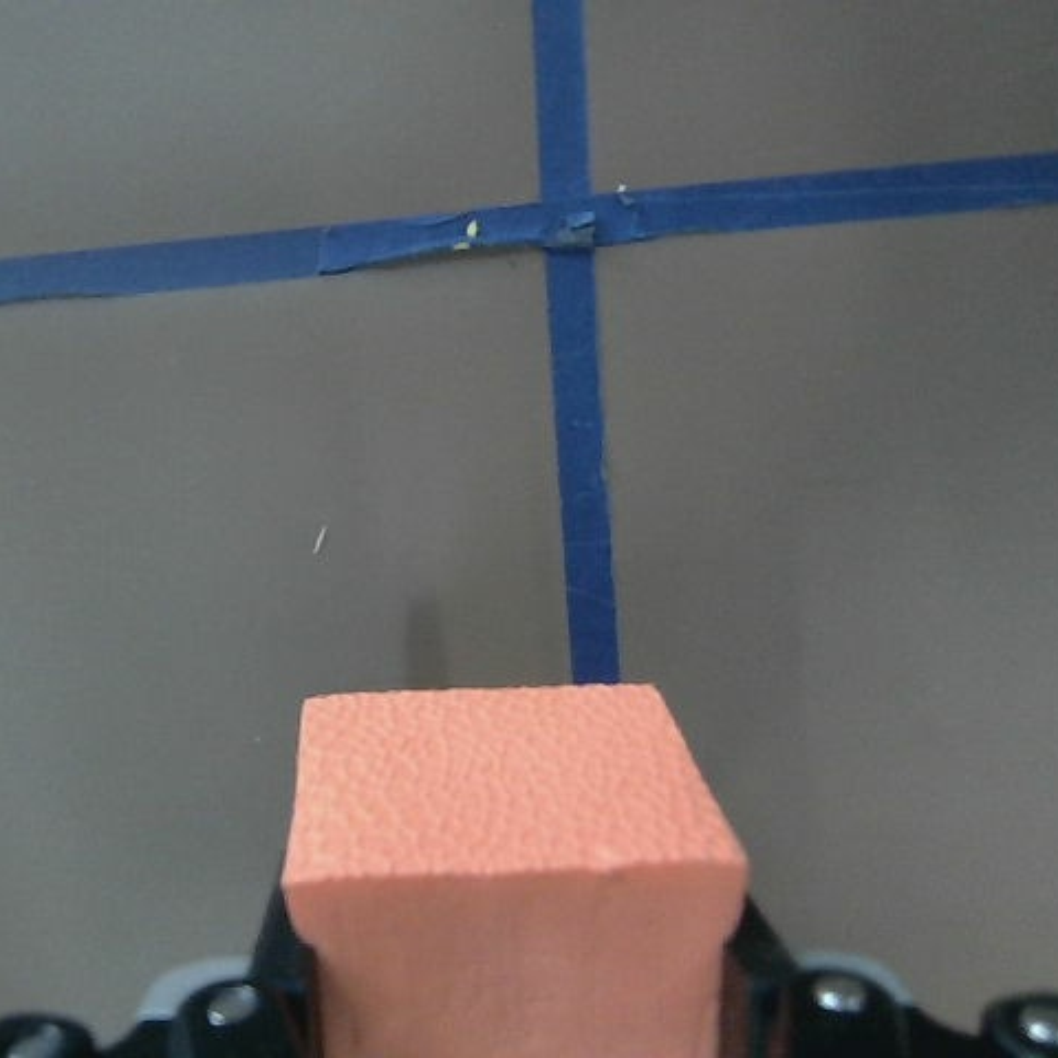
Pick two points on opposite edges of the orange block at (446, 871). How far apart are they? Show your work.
True size ≈ 5.8 cm
Endpoints: (285, 871), (746, 871)
Apparent size = 746 - 285 = 461 px
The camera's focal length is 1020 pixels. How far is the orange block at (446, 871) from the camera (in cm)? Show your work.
Distance = focal length × true size / apparent size = 1020 × 5.8 / 461 = 12.8 cm
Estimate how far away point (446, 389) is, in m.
0.206
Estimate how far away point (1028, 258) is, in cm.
19.7
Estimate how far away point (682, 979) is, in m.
0.130
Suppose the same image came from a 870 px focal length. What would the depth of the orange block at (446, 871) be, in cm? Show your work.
Distance = focal length × true size / apparent size = 870 × 5.8 / 461 = 10.9 cm
